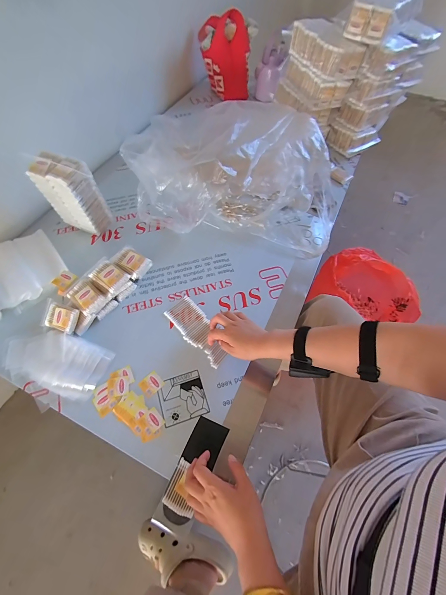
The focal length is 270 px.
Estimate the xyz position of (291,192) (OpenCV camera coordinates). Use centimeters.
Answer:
(19.8, -30.5, 79.0)

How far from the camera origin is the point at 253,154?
0.659 m

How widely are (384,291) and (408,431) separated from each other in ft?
2.730

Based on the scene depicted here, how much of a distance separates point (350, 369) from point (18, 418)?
1.038 metres

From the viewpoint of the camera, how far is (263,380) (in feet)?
2.190

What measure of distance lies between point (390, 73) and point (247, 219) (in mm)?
574

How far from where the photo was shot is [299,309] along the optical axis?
26.39 inches

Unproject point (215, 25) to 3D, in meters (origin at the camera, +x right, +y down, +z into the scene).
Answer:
(-0.028, -1.020, 1.015)

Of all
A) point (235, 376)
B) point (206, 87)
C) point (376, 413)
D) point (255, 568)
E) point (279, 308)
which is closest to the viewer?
point (255, 568)

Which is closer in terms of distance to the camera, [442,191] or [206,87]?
[206,87]

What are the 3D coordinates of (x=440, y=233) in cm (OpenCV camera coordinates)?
(115.2, -33.7, 146.4)

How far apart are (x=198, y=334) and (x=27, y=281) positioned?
0.421 meters

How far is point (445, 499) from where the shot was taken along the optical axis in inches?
7.82

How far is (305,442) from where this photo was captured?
35.99 inches

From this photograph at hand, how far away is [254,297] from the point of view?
677 millimetres

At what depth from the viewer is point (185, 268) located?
70.3cm

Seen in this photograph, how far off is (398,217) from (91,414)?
64.91 inches

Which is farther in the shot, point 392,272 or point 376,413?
point 392,272

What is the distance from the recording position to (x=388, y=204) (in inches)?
58.62

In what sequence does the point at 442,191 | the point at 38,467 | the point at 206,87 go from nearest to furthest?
the point at 38,467 < the point at 206,87 < the point at 442,191

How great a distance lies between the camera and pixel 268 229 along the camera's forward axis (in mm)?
767

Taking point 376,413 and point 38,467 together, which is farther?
point 38,467

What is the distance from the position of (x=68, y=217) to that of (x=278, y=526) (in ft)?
3.472
